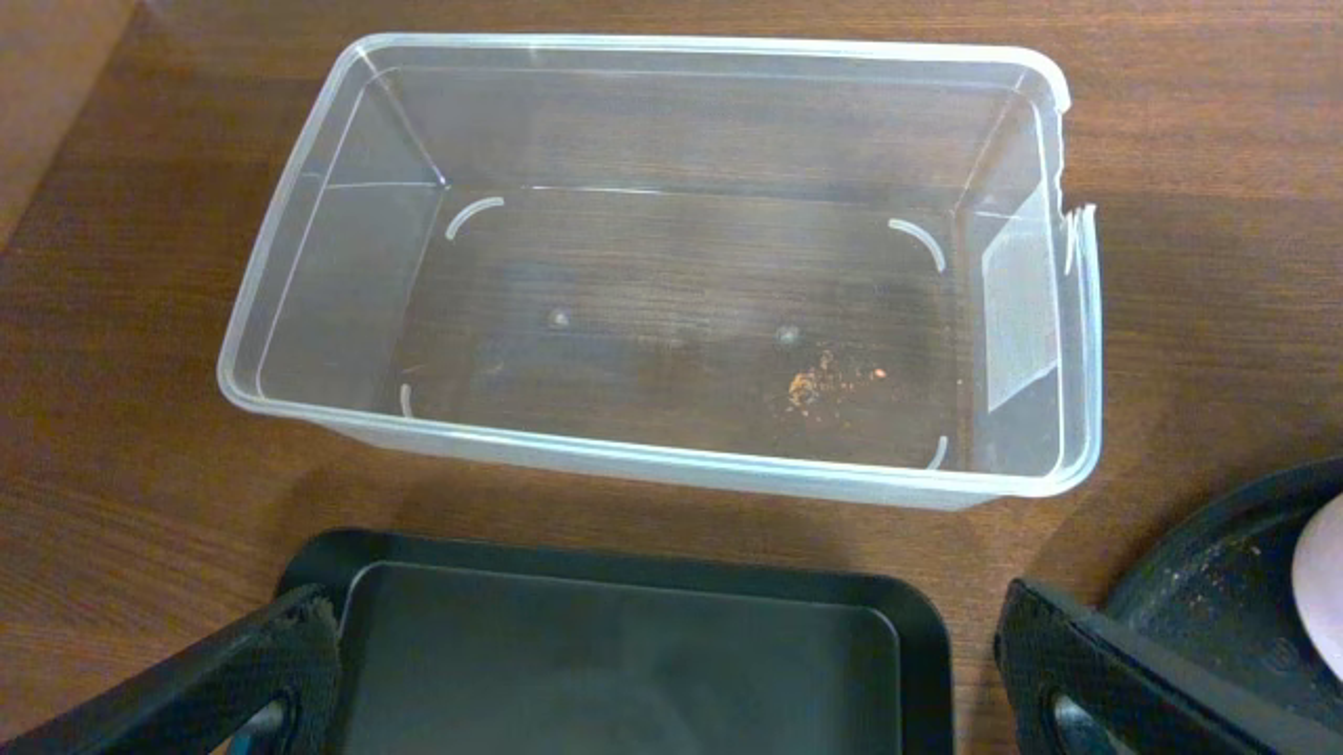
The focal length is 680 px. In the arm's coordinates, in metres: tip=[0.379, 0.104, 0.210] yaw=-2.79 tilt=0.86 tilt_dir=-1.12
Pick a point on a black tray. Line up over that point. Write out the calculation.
Black tray: at (525, 651)
Where the gripper would land: (726, 652)
Error right in the picture ≈ -0.089 m
Error up in the picture ≈ -0.001 m
Picture right, in the arm's axes = (cos(yaw), sin(yaw)) = (cos(-2.79), sin(-2.79)) = (-0.939, -0.344)
Picture up, in the arm's axes = (-sin(yaw), cos(yaw)) = (0.344, -0.939)
Move = error right × picture right + error up × picture up = -0.089 × (-0.939, -0.344) + (-0.001) × (0.344, -0.939) = (0.083, 0.032) m
Goal = tip + move = (0.379, 0.104) + (0.083, 0.032) = (0.462, 0.136) m
Distance to move = √(0.083² + 0.032²) = 0.089 m
Lined up before the move (within 0.02 m)? 0.089 ≥ 0.02, so no
